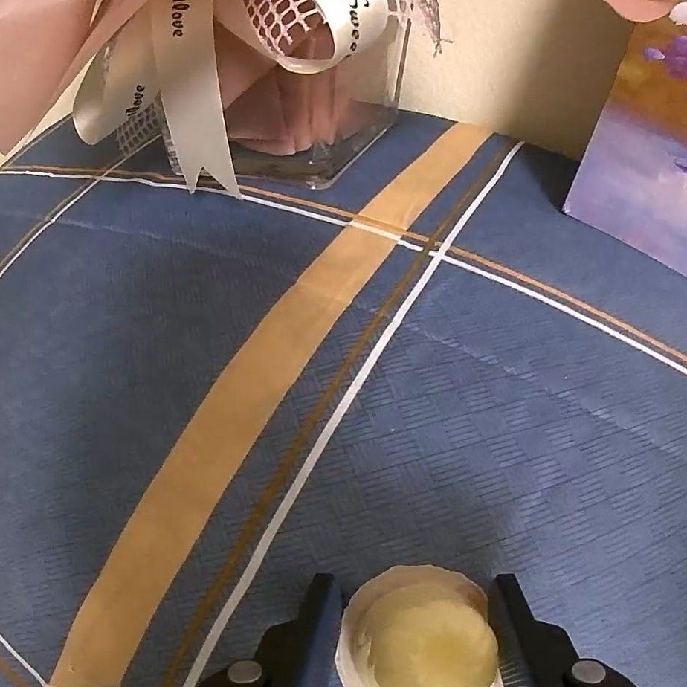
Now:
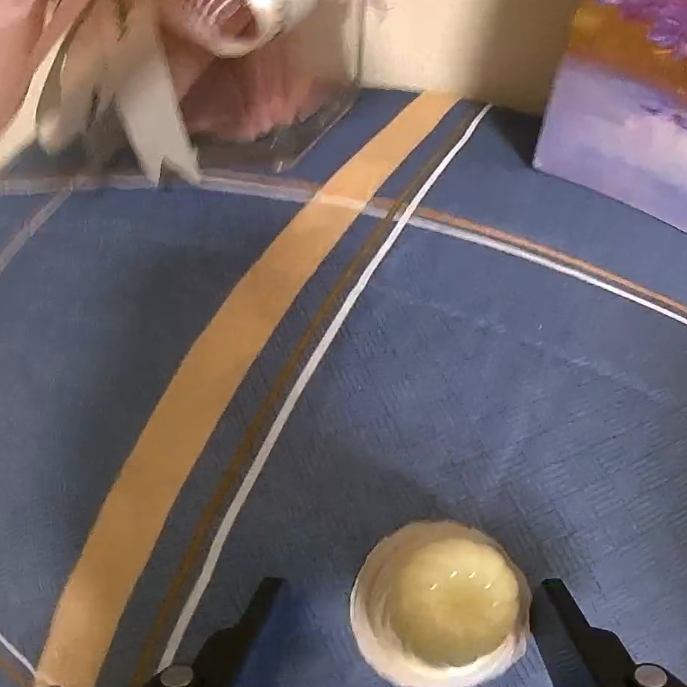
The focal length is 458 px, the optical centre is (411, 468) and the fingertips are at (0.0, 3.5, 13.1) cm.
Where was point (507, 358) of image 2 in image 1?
[535, 407]
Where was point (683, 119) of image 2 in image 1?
out of view
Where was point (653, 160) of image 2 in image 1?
[680, 216]
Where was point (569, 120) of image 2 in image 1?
[605, 169]
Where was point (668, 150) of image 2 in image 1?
out of view
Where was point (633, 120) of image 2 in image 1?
[665, 176]
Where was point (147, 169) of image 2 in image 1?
[181, 172]
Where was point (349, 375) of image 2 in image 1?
[382, 414]
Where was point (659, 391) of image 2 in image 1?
[672, 445]
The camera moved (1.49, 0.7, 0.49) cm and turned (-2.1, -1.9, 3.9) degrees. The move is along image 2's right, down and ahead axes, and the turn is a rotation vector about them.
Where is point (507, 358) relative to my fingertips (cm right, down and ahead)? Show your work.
Match in image 1: (535, 407)
Lens distortion: small
With the camera's turn undone = (535, 407) rotated by (2.1, 1.9, -3.9) degrees = (547, 380)
Disparity in x = 547 - 507 = 40 px
Pixels from centre = 547 - 411 = 136 px
Depth = (focal length × move right - pixels from centre × move ahead) / disparity = (458 × 1.49 - 136 × 0.49) / 40 = (682.42 - 66.64) / 40 = 615.78 / 40 = 15.4 cm
Right of the camera ≈ 3.4 cm
Down from the camera ≈ -3.8 cm
From the fingertips = (right, down, depth) - fingertips = (3.4, -3.8, 15.4) - (0.0, 3.5, 13.1) = (3.4, -7.3, 2.3) cm
Would closing now pinch that exact spot? no
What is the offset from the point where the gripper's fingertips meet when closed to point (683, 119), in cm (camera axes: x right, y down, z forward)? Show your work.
Match in image 1: out of view, so can't triangulate
Depth ≈ 14.0 cm
Right of the camera ≈ 13.0 cm
Down from the camera ≈ -16.6 cm
From the fingertips = (right, down, depth) - fingertips = (13.0, -16.6, 14.0) - (0.0, 3.5, 13.1) = (13.0, -20.1, 0.9) cm
Would closing now pinch that exact spot? no
